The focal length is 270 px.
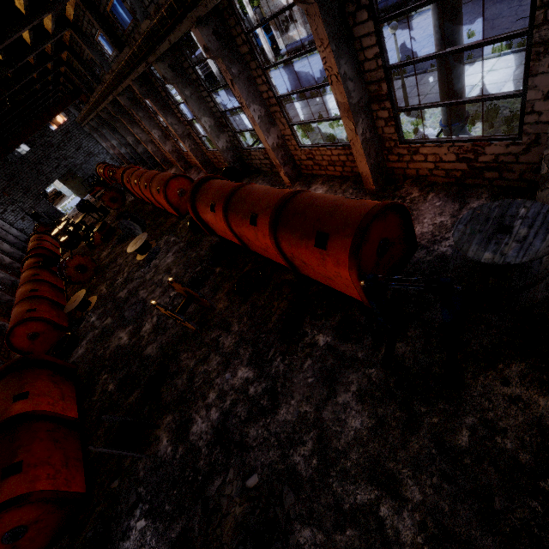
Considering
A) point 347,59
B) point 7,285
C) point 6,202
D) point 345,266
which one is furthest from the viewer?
point 6,202

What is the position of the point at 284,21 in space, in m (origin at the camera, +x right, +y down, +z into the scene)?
(1.11, -28.53, 31.00)

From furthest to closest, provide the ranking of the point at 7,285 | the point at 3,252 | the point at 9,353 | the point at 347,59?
1. the point at 3,252
2. the point at 7,285
3. the point at 9,353
4. the point at 347,59

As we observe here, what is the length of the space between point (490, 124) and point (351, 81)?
18.4 ft

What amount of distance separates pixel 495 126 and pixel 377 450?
10.7m

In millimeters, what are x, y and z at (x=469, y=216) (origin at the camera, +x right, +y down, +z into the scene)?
(3882, -1152, 5461)

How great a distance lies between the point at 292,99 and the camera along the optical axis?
2114 cm

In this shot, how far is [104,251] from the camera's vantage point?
2100 centimetres

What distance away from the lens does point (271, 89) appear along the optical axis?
9953 millimetres

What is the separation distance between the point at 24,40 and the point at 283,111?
649 inches

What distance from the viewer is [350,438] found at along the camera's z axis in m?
5.49

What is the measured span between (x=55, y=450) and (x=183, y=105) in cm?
5993

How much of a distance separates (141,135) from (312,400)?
26.1 metres

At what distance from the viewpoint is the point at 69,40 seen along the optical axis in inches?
734

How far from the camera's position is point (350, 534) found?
184 inches

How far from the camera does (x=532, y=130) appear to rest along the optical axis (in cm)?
580

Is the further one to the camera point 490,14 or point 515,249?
point 490,14

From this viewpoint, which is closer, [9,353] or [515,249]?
[515,249]

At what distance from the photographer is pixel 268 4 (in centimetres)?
2880

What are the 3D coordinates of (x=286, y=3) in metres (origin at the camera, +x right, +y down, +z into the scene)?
(1.16, -27.08, 27.47)

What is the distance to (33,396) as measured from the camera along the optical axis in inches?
377

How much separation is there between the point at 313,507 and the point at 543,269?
6038mm

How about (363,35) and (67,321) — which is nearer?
(363,35)
